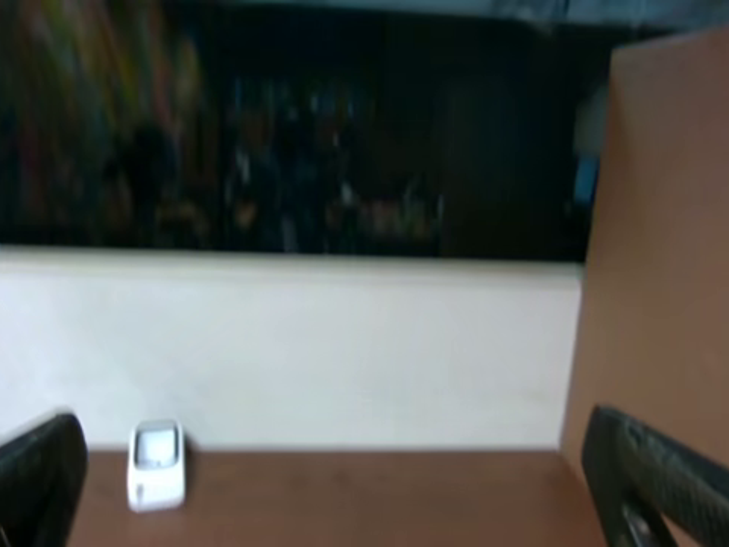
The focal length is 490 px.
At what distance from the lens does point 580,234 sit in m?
0.956

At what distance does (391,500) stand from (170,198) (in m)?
0.654

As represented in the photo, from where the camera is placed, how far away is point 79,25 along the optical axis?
76.0cm

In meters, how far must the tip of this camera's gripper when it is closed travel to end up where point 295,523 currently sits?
0.801

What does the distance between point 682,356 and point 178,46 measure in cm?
90.0

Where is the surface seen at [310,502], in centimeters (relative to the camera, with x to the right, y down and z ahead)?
(-9.3, 39.3, 84.2)

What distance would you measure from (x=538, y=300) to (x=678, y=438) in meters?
0.307

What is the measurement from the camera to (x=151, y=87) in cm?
79.9

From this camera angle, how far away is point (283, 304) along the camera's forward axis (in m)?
0.873

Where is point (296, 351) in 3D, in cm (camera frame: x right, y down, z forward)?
(-12.6, 14.4, 90.4)

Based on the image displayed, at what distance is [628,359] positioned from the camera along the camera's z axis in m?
0.823

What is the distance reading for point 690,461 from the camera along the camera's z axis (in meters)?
0.074

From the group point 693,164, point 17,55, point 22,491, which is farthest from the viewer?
point 17,55

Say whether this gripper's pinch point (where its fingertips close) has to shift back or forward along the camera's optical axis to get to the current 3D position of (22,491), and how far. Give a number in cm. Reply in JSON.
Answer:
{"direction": "back", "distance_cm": 2.5}

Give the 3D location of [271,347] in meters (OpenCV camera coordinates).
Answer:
(-0.172, 0.135, 0.893)

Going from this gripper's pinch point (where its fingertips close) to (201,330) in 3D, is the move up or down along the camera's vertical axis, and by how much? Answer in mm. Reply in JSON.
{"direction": "down", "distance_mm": 68}

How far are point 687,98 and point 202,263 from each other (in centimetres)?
76.4

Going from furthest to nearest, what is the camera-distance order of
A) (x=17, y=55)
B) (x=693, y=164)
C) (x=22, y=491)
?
(x=17, y=55) > (x=693, y=164) > (x=22, y=491)

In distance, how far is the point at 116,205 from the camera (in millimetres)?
831

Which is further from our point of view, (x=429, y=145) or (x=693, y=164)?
(x=429, y=145)

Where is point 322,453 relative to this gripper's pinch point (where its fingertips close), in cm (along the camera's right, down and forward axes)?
(-7.6, 32.0, 87.3)

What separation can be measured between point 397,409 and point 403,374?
7.6 centimetres

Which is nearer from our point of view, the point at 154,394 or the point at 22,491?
the point at 22,491

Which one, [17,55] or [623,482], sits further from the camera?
[17,55]

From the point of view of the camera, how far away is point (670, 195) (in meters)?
0.731

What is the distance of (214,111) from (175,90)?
73mm

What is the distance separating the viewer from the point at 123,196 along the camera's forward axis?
83.0 cm
